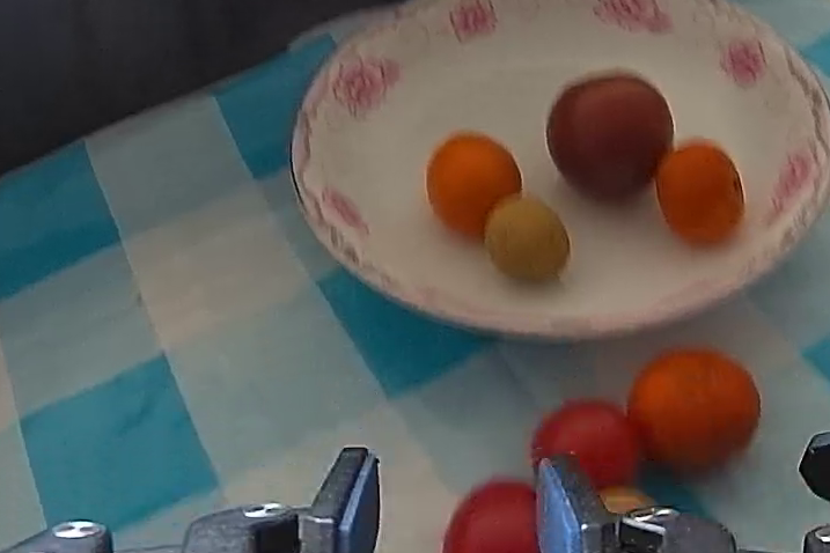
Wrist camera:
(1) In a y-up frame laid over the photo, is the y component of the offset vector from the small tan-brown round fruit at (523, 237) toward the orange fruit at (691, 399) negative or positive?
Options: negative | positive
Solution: negative
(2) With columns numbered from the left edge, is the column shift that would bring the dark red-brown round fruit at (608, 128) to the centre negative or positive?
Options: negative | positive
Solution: negative
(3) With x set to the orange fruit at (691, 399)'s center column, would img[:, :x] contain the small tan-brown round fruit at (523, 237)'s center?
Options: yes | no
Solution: yes
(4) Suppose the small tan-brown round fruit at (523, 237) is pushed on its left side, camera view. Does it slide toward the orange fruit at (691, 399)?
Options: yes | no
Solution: yes
